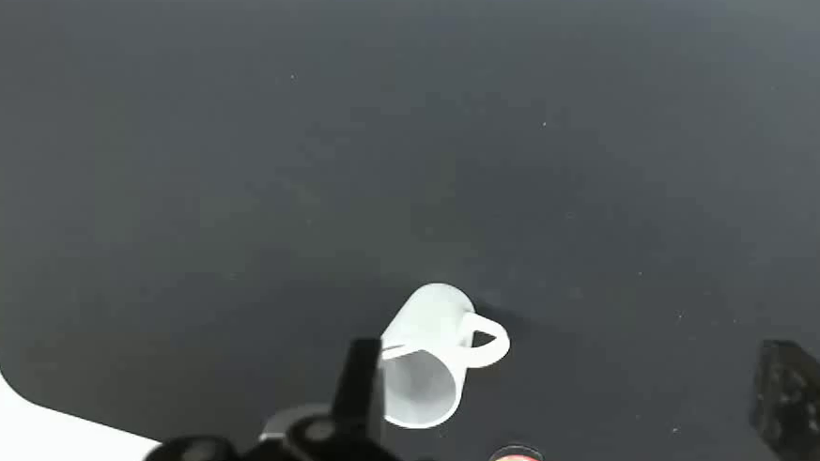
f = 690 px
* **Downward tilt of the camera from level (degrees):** 64
